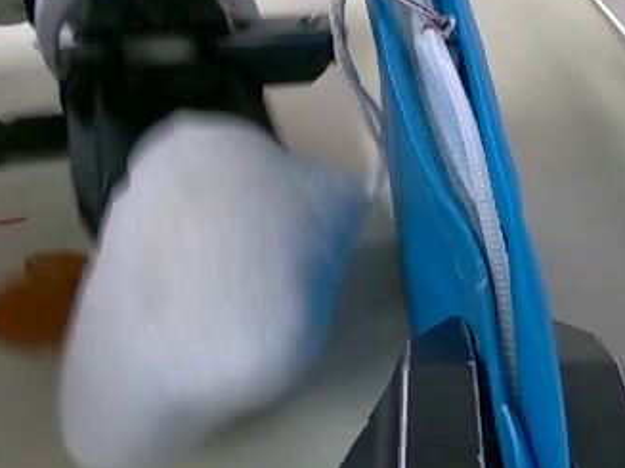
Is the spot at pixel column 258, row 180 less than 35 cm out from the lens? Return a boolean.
true

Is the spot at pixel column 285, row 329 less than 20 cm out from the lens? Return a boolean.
true

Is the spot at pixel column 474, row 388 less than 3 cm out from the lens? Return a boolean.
false

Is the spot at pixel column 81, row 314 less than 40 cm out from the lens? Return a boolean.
true

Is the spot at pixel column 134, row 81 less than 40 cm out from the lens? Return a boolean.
true

